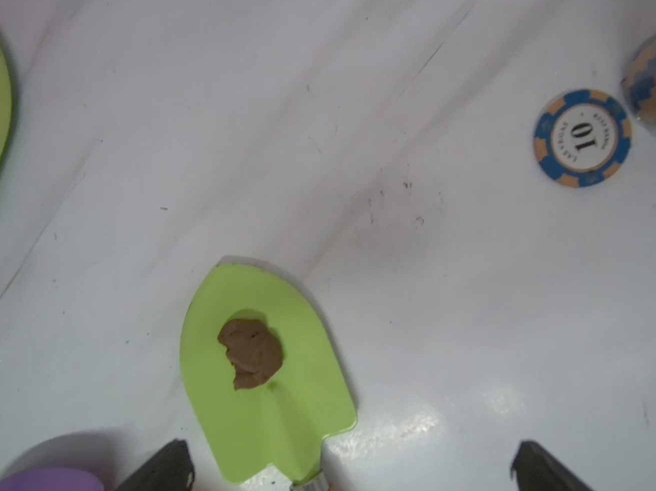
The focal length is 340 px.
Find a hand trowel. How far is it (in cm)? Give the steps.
Location: (268, 424)
Edges: (214, 456), (352, 401)
Size in pixels = √((352 - 214)² + (456 - 401)²) = 149 px
Physical size ≈ 7.3 cm
Depth = focal length · physical size / size in pixels = 340 · 7.3 / 149 = 16.7 cm
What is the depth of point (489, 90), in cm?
15.6
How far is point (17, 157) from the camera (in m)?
0.179
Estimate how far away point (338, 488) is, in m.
0.174
